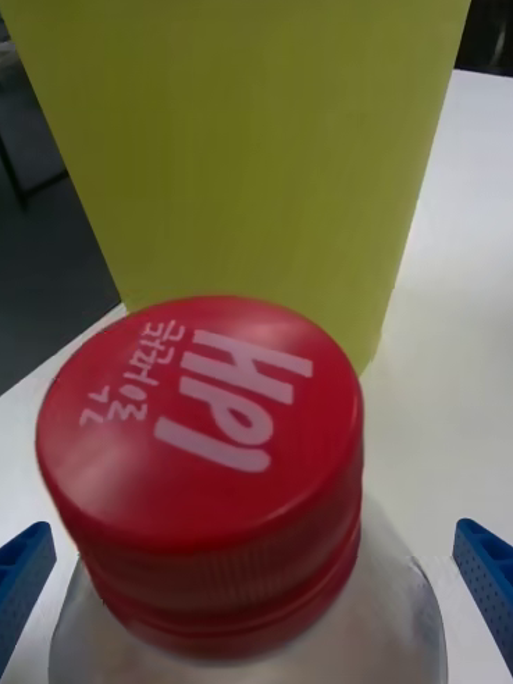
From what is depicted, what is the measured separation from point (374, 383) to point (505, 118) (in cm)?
42.9

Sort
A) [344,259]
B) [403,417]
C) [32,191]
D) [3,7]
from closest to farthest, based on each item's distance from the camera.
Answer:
[3,7] → [344,259] → [403,417] → [32,191]

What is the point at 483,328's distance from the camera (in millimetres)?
363

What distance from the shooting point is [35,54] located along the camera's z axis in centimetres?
20.1

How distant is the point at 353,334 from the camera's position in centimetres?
29.9

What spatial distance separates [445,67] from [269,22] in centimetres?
9.2

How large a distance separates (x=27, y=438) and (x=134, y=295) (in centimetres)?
11.2

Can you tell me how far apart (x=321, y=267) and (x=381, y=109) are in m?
0.069

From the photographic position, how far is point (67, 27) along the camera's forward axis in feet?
0.583

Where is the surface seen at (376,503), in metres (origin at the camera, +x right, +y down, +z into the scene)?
(0.059, 0.080, 0.264)

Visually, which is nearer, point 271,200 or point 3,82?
point 271,200

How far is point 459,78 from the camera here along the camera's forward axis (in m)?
0.709

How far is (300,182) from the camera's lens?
21.0 centimetres

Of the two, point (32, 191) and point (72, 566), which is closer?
point (72, 566)

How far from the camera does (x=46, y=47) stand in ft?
0.629

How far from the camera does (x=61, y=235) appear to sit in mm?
1821

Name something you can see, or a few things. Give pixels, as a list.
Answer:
- bottle cap [205, 441]

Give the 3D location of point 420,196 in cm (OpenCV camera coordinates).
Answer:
(14.6, -12.9, 49.6)
